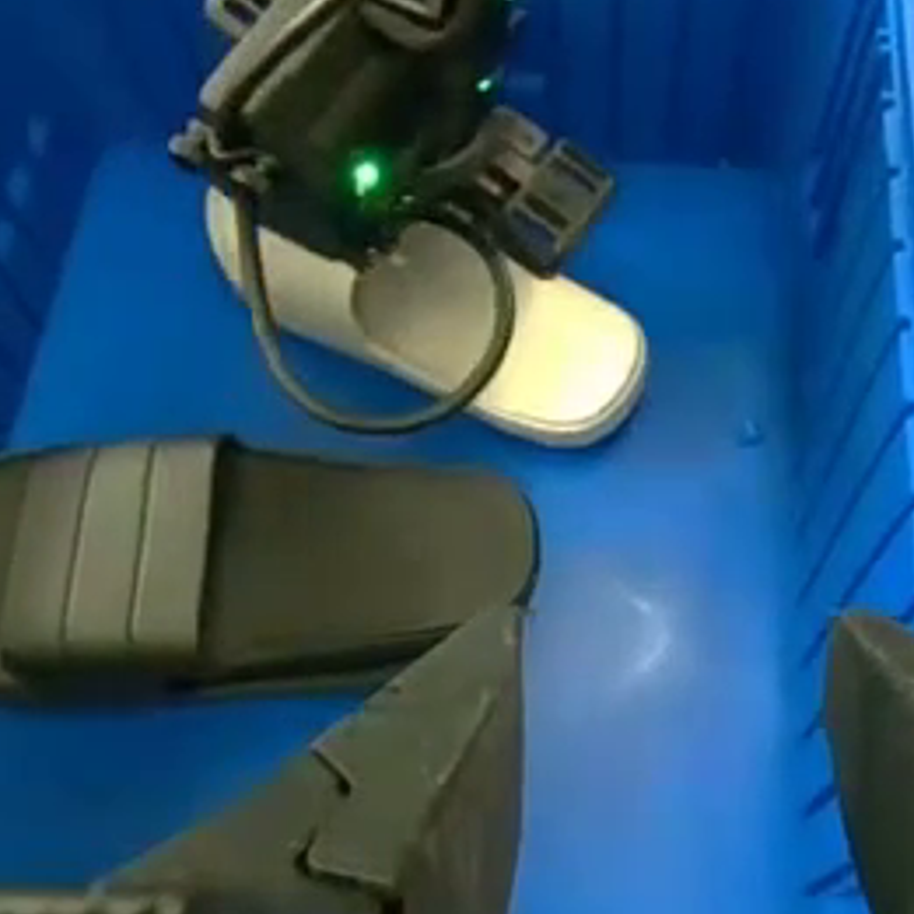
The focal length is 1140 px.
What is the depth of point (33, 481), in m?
0.43
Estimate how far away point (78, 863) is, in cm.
47.6
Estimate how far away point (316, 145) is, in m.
0.37
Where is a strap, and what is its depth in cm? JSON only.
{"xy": [117, 502], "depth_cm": 42.5}
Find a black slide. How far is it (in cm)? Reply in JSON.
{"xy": [148, 569], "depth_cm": 41.5}
